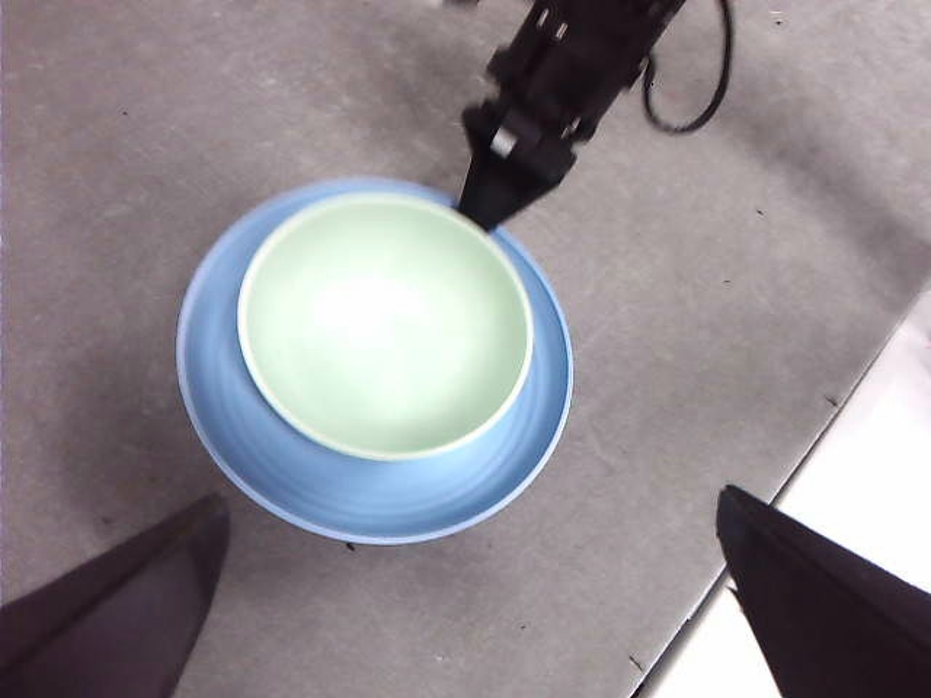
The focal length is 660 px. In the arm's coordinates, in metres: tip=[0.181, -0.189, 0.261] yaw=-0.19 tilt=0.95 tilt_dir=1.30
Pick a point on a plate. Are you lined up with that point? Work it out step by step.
Plate: pixel (438, 502)
Where the gripper would land if lowered vertically: (432, 685)
Error right in the image ≈ -0.001 m
Error up in the image ≈ 0.072 m
Image right, in the arm's axes = (cos(yaw), sin(yaw)) = (cos(-0.19), sin(-0.19)) = (0.982, -0.189)
Image up, in the arm's axes = (-sin(yaw), cos(yaw)) = (0.189, 0.982)
Move = error right × image right + error up × image up = -0.001 × (0.982, -0.189) + 0.072 × (0.189, 0.982) = (0.013, 0.071) m
Goal = tip + move = (0.181, -0.189) + (0.013, 0.071) = (0.194, -0.118) m
Length of the move = √(0.013² + 0.071²) = 0.072 m
Lined up (within 0.02 m)? 0.072 ≥ 0.02, so no
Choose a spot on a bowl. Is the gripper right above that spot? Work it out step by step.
Bowl: pixel (386, 325)
Where the gripper would land if lowered vertically: (432, 685)
Error right in the image ≈ -0.032 m
Error up in the image ≈ 0.166 m
Image right, in the arm's axes = (cos(yaw), sin(yaw)) = (cos(-0.19), sin(-0.19)) = (0.982, -0.189)
Image up, in the arm's axes = (-sin(yaw), cos(yaw)) = (0.189, 0.982)
Move = error right × image right + error up × image up = -0.032 × (0.982, -0.189) + 0.166 × (0.189, 0.982) = (0.000, 0.169) m
Goal = tip + move = (0.181, -0.189) + (0.000, 0.169) = (0.181, -0.020) m
Length of the move = √(0.000² + 0.169²) = 0.169 m
Lined up (within 0.02 m)? 0.169 ≥ 0.02, so no
